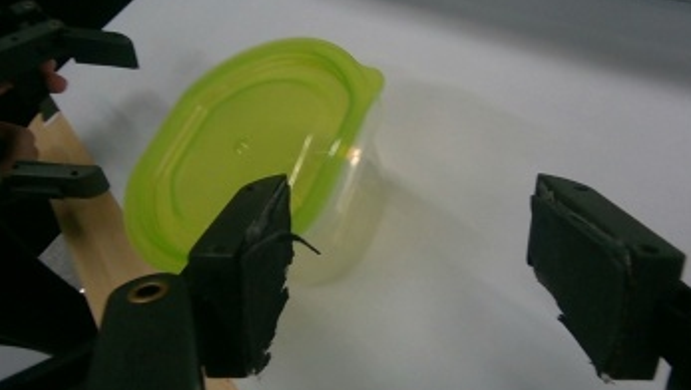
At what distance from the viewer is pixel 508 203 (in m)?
0.17

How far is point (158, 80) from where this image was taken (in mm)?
349

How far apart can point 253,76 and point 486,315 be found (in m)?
0.14

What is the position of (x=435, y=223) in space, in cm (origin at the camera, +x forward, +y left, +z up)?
(18.3, -3.8, -1.2)

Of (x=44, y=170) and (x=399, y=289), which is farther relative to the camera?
(x=44, y=170)

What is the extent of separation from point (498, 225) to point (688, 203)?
0.210 feet

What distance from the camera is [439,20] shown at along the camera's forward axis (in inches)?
9.43

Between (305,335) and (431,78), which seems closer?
(305,335)

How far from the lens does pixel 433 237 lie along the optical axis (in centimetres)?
18.0

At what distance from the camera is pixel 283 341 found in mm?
190

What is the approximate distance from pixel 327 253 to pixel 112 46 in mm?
208

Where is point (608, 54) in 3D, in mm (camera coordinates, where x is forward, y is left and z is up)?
(180, -116, 62)

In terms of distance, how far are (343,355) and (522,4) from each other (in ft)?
0.63

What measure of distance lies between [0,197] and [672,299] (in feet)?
0.91

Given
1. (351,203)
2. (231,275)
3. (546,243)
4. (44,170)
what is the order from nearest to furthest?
1. (231,275)
2. (546,243)
3. (351,203)
4. (44,170)

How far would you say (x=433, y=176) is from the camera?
19.4cm

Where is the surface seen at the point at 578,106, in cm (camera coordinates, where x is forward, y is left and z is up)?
(17.6, -9.9, 3.8)

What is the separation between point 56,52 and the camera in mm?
277

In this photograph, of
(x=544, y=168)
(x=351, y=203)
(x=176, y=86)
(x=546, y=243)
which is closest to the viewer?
(x=546, y=243)

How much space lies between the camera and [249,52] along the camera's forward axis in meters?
0.19

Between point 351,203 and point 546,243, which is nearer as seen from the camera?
point 546,243

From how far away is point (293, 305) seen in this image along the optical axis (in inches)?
7.73

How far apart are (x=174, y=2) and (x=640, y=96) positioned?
400mm
